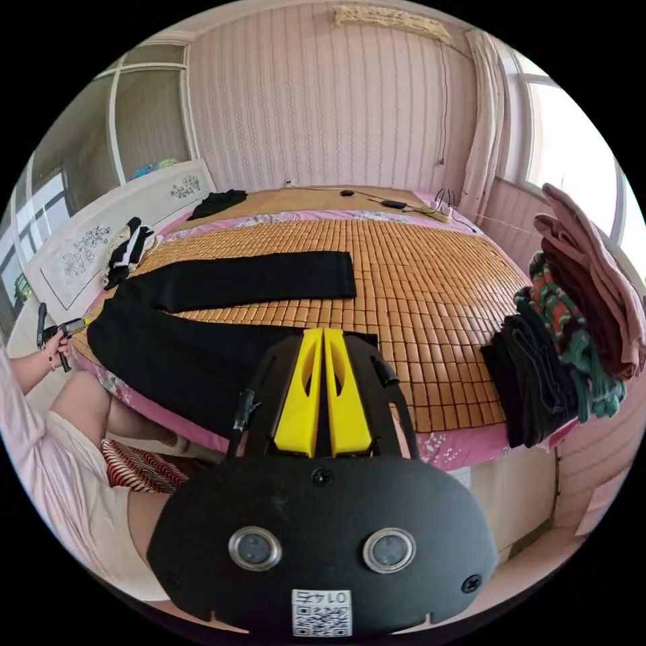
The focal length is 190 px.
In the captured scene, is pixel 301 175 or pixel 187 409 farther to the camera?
pixel 301 175

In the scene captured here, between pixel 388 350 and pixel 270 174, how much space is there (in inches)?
75.82

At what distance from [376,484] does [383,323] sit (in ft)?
1.12

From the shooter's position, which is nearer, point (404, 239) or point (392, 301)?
point (392, 301)

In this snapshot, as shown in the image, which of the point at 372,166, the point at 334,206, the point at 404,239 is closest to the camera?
the point at 404,239

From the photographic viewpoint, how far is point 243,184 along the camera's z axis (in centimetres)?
142.7

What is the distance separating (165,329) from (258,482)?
488mm

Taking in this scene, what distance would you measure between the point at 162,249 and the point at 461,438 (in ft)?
4.73

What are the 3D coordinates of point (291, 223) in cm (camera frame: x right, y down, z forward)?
(-14.9, -47.8, 76.1)

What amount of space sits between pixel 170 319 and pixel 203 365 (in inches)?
7.91

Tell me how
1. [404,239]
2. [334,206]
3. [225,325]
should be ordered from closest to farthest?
1. [225,325]
2. [404,239]
3. [334,206]

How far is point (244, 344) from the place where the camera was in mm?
334

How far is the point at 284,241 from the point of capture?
63.5cm

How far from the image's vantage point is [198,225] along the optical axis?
98.3cm

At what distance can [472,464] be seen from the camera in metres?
0.21

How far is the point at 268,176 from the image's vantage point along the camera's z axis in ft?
4.54

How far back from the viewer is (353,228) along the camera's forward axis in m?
0.69

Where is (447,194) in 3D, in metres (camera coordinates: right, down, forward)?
(1.155, -1.283, 1.278)

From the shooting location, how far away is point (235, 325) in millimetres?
369

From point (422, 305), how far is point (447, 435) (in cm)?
27.4

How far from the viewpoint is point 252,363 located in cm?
31.1

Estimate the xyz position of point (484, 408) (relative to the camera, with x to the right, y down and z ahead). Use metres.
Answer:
(0.268, 0.129, 0.234)

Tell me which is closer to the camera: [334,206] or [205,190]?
[334,206]
